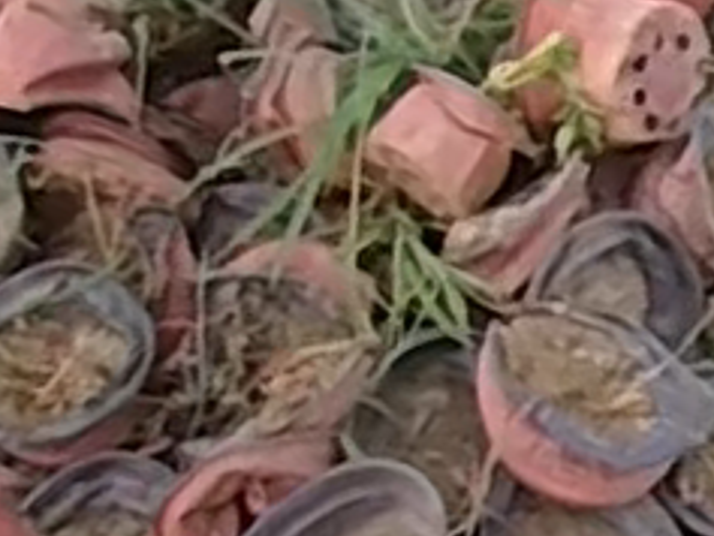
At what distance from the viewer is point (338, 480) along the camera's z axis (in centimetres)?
79.6

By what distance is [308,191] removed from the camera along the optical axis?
89.3cm

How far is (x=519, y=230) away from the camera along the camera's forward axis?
865 mm

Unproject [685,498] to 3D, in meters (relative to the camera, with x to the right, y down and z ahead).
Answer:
(0.157, 0.110, 0.813)

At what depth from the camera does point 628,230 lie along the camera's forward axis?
34.86 inches

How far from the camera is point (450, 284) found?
0.84 metres

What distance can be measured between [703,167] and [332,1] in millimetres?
229

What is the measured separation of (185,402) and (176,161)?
16.8 cm

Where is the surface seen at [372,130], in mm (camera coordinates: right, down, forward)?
(8, -71, 901)

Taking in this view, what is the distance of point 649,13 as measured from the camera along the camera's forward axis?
86.1cm

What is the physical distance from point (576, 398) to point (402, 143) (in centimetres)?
16.4

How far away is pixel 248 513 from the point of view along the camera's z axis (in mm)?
798

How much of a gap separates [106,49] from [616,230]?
28.4cm

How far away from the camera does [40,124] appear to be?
0.93 m

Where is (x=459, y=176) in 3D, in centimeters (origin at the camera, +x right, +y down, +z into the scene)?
(5.2, -4.6, 86.6)

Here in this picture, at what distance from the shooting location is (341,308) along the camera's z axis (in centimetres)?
88.7
